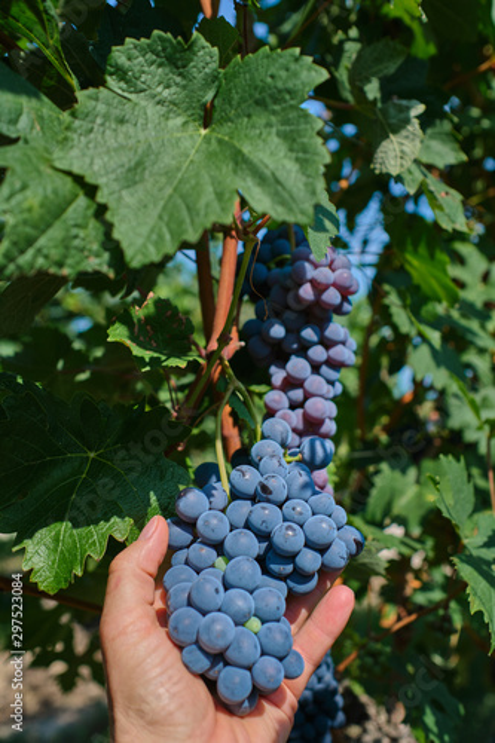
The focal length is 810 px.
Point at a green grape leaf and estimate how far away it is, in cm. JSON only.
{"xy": [191, 150], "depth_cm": 36.8}
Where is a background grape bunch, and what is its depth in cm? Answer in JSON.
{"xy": [299, 332], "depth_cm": 50.0}
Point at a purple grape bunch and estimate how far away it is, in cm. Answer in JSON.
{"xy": [250, 563], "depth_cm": 39.0}
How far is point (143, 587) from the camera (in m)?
0.397
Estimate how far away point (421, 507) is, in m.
0.723
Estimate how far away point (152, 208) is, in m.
0.343
